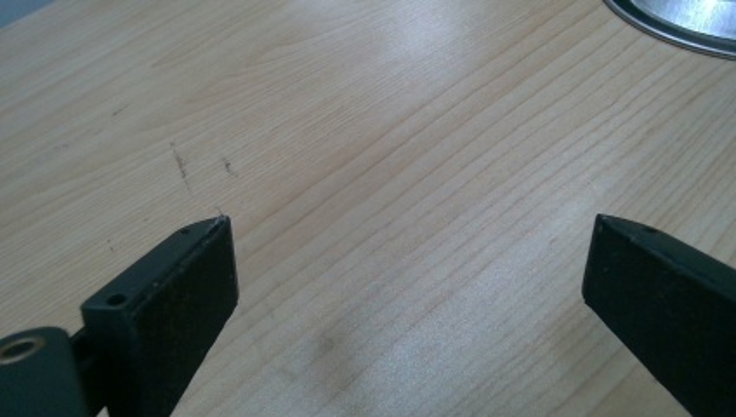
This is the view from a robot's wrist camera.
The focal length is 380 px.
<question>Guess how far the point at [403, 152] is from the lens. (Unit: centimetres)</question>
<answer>16.8 cm</answer>
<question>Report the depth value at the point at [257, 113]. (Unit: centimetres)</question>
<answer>20.1 cm</answer>
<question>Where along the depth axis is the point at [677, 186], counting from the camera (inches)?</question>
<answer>5.3 in</answer>
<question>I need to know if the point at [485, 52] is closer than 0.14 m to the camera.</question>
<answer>No</answer>
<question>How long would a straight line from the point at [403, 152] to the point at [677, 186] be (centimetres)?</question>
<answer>10.3 cm</answer>
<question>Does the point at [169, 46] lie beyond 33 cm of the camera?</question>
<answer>No</answer>
